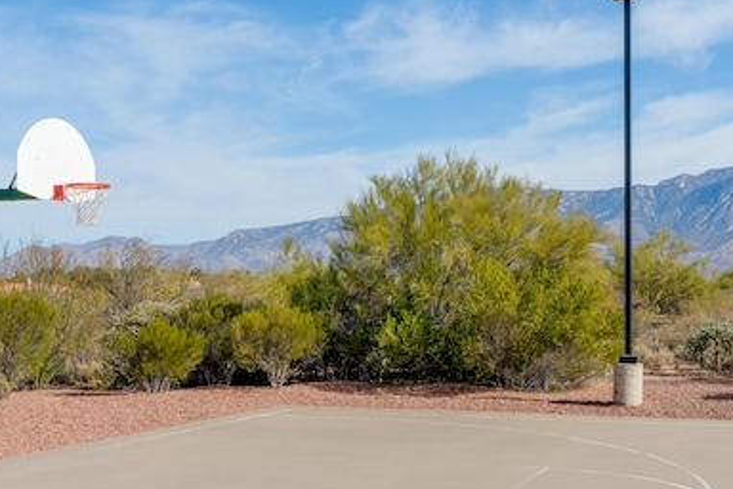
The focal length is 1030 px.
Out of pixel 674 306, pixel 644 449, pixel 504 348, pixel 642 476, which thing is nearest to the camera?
pixel 642 476

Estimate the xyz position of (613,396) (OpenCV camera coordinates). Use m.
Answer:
(4.48, 2.76, 18.96)

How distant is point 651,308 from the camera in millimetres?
39941

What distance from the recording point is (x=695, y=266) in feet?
146

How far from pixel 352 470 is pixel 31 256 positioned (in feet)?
83.0

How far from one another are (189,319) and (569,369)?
807cm

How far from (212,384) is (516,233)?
745cm

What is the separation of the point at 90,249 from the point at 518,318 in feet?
65.2

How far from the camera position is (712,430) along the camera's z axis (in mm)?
15350

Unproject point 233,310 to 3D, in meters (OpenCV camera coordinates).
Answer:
(-2.95, 1.47, 22.82)

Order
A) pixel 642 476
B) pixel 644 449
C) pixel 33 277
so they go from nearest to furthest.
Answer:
1. pixel 642 476
2. pixel 644 449
3. pixel 33 277

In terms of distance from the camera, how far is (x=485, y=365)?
69.8 ft

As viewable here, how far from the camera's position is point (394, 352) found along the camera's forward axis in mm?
21871

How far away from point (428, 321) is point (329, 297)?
8.95 ft

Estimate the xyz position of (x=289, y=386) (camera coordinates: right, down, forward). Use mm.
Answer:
(-1635, 3003, 21737)

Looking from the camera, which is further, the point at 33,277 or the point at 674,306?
the point at 674,306

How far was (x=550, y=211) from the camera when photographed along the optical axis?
23.5m

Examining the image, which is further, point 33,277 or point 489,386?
point 33,277

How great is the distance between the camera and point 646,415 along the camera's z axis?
17311mm

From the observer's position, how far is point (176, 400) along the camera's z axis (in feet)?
63.8

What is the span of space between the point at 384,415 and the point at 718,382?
8.27 m

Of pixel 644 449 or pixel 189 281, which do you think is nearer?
pixel 644 449

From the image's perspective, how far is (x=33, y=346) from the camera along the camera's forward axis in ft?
63.4
